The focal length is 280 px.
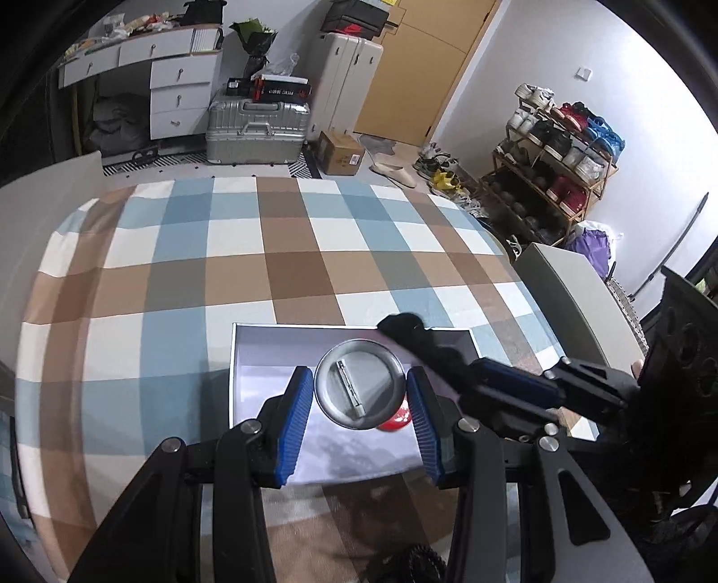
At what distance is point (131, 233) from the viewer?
23.3 cm

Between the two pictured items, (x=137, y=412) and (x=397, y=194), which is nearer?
(x=137, y=412)

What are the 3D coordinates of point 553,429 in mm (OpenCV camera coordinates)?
(84, 53, 88)

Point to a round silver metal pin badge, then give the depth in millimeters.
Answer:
[359, 389], 120 millimeters

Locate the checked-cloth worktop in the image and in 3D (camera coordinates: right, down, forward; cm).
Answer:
[234, 251], at (-13.3, -5.8, 26.9)

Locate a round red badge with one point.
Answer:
(398, 420)

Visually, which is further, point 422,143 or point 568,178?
point 422,143

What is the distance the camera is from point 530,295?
1.356ft

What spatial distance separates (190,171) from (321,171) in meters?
0.664

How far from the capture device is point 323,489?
16.7 centimetres

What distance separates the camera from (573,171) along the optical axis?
2.971ft

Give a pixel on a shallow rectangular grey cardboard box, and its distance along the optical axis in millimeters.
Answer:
(251, 359), 193 millimeters

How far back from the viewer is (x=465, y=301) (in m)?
0.339

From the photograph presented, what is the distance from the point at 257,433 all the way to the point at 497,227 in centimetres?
171.8

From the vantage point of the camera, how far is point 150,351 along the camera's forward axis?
17.9 centimetres

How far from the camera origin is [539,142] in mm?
995

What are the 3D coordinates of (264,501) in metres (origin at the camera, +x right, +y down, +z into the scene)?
(-0.066, 0.135, 0.148)

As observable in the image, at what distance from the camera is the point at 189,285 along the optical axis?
0.227 meters

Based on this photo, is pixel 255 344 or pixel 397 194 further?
pixel 397 194

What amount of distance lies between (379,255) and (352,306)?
92mm

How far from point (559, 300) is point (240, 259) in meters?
0.493
